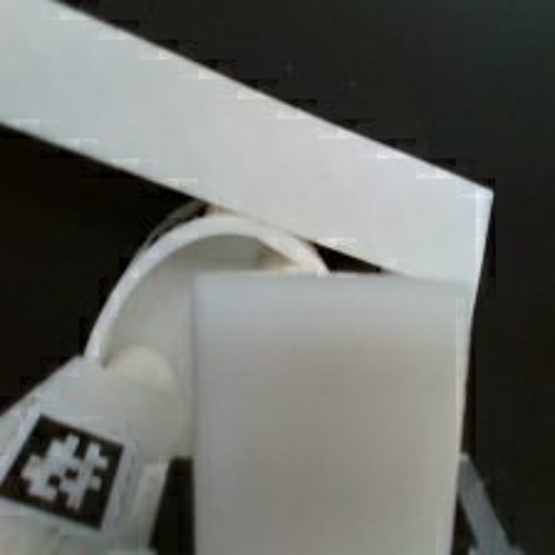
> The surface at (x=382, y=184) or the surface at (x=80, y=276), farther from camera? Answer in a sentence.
The surface at (x=80, y=276) is the more distant one.
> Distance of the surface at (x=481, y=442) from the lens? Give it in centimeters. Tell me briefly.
Roughly 16.8 cm.
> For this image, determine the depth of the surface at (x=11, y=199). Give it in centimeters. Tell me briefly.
13.2 cm from the camera.
